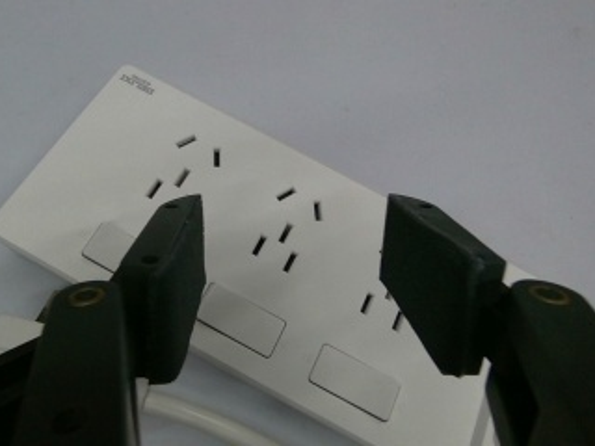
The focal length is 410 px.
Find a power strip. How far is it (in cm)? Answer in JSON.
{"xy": [302, 327], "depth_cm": 13.9}
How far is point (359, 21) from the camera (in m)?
0.223
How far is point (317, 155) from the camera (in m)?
0.191
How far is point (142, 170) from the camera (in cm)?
15.2
